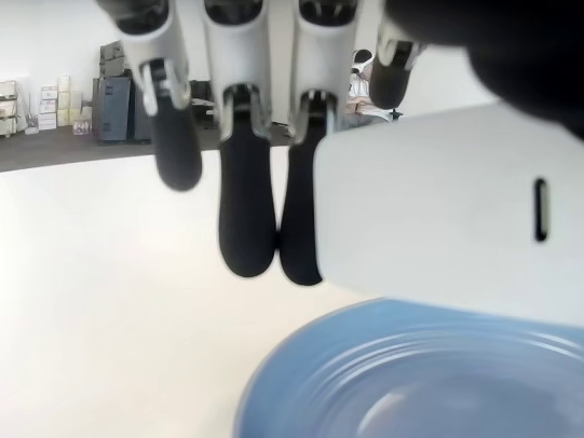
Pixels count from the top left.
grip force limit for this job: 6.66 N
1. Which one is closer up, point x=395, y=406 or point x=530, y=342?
point x=395, y=406
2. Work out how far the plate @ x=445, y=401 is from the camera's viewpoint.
5.5 in
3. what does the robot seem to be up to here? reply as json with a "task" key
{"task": "reaching over a table near a round blue dish"}
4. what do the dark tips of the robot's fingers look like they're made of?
they look like they're made of matte black rubber or something similar.
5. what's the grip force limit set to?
6.66 N
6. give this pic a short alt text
robot hand above a white table with blue dishware
